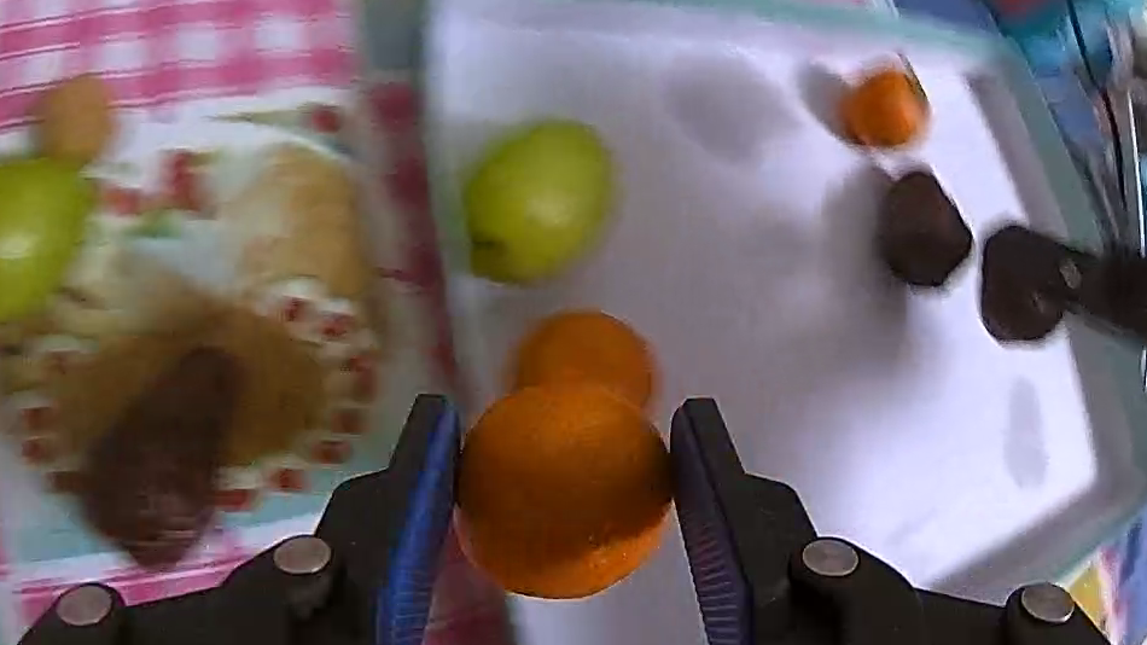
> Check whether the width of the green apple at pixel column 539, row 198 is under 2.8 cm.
No.
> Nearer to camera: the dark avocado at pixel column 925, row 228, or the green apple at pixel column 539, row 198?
The green apple.
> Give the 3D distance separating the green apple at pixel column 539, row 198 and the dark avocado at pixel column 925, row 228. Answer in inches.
Approximately 5.5 in.
